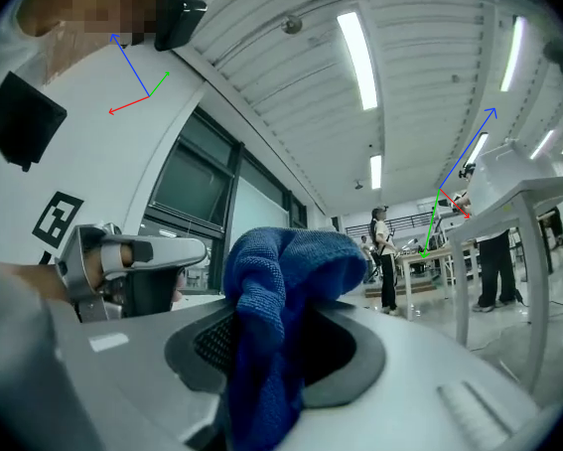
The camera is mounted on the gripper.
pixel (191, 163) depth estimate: 1.48 m.
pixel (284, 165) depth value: 2.71 m.
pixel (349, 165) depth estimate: 2.96 m.
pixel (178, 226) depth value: 1.25 m.
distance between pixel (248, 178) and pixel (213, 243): 1.33 m.
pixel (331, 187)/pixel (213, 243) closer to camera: Pixel (213, 243).
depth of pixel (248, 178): 2.43 m.
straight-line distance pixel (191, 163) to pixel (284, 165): 1.69 m.
